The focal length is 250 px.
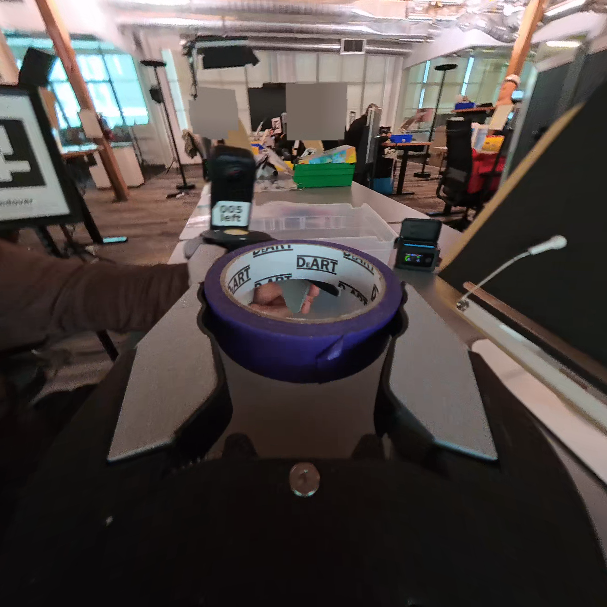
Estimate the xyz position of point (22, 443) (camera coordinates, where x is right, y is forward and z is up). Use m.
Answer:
(-0.367, 0.333, -0.183)

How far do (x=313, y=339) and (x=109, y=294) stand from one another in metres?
0.384

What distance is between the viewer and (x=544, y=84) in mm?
589

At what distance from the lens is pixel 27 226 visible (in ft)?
1.906

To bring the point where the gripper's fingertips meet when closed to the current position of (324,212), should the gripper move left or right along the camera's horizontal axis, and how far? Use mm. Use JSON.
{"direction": "right", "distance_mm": 49}

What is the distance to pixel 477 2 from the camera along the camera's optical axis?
179.54 inches

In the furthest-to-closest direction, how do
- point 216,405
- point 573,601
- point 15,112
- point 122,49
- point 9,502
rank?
point 122,49, point 15,112, point 9,502, point 216,405, point 573,601

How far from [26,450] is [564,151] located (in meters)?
0.703

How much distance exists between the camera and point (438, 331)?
94 mm

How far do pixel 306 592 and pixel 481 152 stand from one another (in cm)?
345.0

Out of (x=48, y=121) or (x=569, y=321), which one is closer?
(x=569, y=321)

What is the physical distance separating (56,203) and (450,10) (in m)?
7.657

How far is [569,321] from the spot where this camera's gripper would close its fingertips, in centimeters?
21.9

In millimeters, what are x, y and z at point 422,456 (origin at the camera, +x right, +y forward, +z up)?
(29, 63, -38)

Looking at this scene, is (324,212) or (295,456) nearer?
(295,456)

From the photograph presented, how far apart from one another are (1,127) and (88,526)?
3.027 ft

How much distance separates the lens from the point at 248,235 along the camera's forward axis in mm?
276

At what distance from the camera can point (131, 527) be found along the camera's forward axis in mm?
43

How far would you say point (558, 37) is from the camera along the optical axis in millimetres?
4581

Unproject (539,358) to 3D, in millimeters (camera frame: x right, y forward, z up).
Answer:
(183, 198, -43)

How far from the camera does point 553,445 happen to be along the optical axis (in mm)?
237

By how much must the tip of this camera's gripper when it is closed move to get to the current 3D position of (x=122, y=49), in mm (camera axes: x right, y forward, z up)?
(-3445, 4704, 4836)

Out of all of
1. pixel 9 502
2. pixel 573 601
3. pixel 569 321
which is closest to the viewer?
pixel 573 601

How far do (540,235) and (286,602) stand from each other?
0.318 meters

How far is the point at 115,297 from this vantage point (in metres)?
0.358

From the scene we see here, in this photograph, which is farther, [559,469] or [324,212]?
[324,212]

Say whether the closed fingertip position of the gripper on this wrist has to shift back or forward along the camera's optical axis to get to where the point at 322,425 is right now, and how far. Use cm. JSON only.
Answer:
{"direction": "forward", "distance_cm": 10.2}
